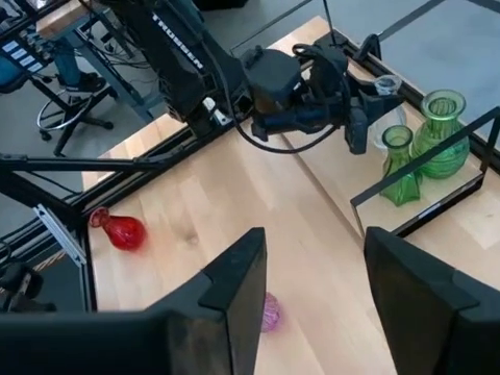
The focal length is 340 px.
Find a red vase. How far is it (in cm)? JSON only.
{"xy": [122, 227], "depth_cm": 65.1}
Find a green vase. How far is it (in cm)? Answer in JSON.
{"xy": [444, 103], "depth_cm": 41.5}
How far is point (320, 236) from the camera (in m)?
0.566
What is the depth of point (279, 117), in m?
0.468
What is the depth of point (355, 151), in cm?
44.9
